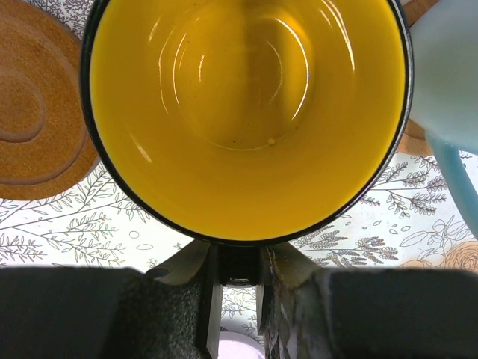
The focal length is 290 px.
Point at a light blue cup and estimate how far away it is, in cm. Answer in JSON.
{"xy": [445, 34], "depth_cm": 11.0}
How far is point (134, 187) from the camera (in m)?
0.085
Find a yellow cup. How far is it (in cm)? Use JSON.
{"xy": [246, 119], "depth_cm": 14.9}
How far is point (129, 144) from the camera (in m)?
0.091
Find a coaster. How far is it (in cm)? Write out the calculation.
Pixel: (47, 149)
Opposite edges: (48, 15), (48, 196)
Span in pixels = 196 - 15 = 181 px
Actual span: about 9.7 cm
Distance from the camera = focal length * actual span / span in pixels = 290 * 9.7 / 181 = 15.5 cm
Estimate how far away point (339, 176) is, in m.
0.093
